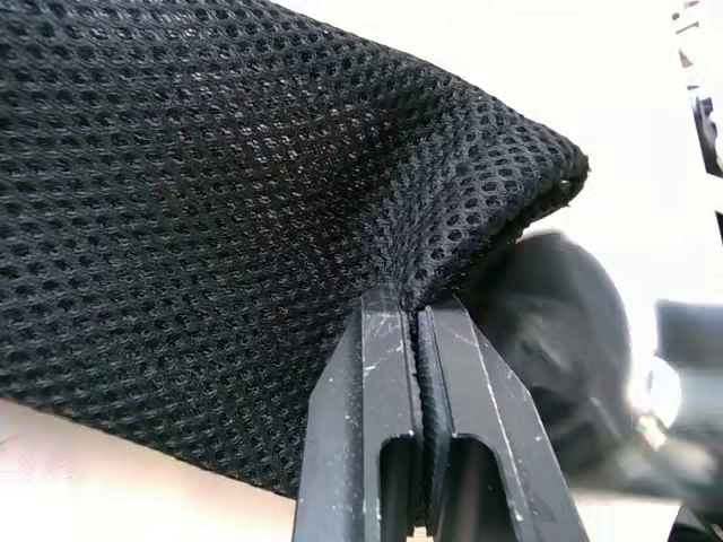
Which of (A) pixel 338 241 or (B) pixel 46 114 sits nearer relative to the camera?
(B) pixel 46 114

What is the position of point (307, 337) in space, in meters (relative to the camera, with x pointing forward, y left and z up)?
(0.094, 0.011, -0.014)

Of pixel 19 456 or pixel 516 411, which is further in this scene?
pixel 19 456

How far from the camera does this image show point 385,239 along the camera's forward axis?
0.325 feet

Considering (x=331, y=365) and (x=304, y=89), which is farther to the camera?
(x=304, y=89)

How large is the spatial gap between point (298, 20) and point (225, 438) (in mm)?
83

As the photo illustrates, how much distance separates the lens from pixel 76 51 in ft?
0.240

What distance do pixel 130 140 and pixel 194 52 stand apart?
0.066 feet

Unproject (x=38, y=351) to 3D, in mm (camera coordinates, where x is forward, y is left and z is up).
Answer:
(70, 52, -13)

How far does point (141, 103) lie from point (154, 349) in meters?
0.044

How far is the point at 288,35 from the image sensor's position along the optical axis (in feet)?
0.288

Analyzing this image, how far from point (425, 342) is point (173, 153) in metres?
0.057

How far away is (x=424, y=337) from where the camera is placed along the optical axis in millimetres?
72

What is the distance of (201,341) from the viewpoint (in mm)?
83

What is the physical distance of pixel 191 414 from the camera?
8.0 centimetres

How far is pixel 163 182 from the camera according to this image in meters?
0.082

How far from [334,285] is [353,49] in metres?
0.050

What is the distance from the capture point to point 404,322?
74 mm

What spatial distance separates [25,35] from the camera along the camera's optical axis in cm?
6.9

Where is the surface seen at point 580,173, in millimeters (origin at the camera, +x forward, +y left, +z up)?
(94, -46, 21)
